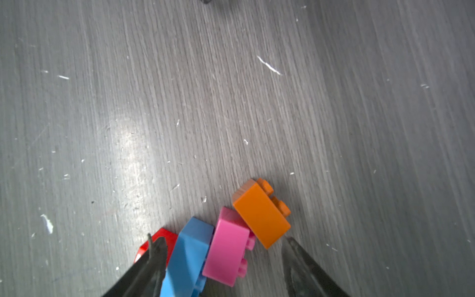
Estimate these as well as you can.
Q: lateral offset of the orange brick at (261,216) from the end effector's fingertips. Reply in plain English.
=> The TCP must translate sideways to align with the orange brick at (261,216), by 17 millimeters right.
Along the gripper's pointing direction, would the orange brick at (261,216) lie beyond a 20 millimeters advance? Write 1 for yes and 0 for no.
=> 0
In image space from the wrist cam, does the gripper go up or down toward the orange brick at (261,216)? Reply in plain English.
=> In the gripper's camera frame, the direction toward the orange brick at (261,216) is up.
